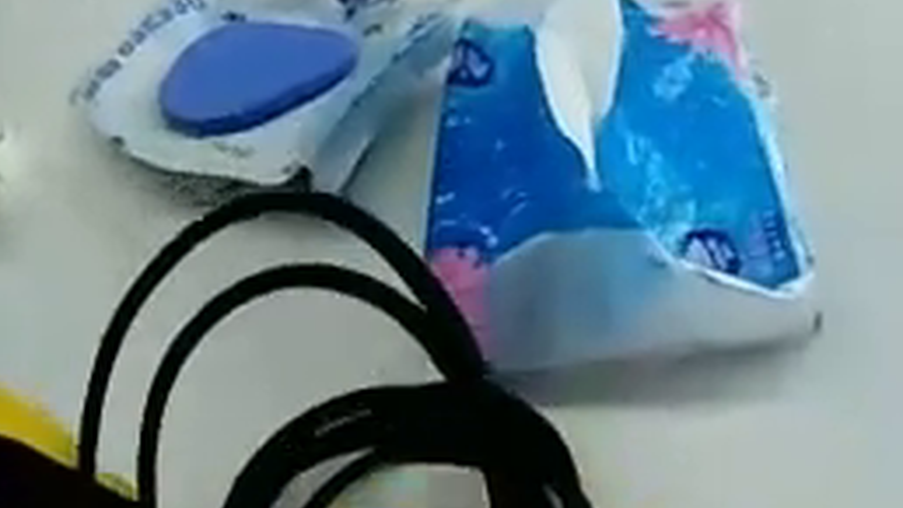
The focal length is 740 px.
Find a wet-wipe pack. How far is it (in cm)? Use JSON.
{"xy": [610, 211], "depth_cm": 17.6}
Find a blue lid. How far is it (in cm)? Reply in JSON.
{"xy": [243, 71], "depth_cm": 32.5}
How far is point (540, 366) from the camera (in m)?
0.197
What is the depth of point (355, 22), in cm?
33.2
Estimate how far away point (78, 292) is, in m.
0.284
